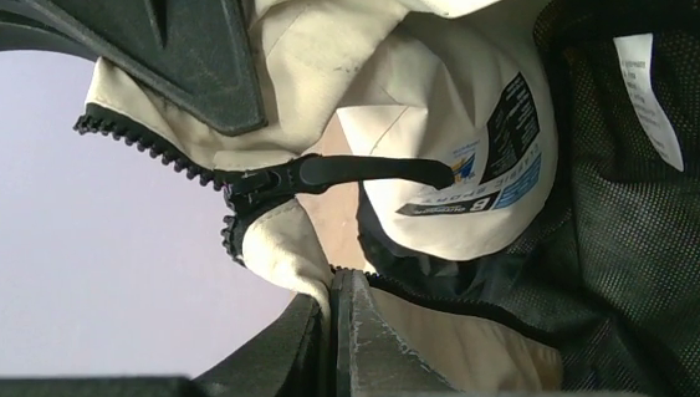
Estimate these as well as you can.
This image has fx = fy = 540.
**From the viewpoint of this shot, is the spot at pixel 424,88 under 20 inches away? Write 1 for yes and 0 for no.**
1

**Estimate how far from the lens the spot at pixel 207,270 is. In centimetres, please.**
79 centimetres

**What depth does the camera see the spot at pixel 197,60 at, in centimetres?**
16 centimetres

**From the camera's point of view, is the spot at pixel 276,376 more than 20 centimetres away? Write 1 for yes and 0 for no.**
0

